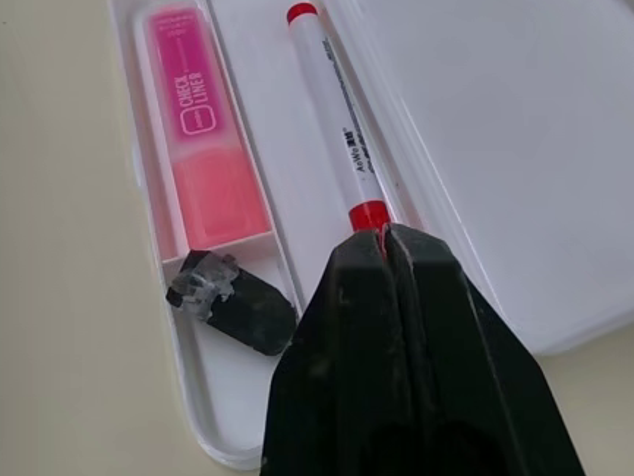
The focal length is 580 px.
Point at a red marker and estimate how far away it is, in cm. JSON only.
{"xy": [336, 139], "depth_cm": 20.6}
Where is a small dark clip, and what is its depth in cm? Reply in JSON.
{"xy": [230, 300], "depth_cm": 16.9}
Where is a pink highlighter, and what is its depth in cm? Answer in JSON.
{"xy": [201, 145], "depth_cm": 19.8}
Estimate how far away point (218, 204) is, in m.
0.187
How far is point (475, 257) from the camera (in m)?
0.180
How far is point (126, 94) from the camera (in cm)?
21.6
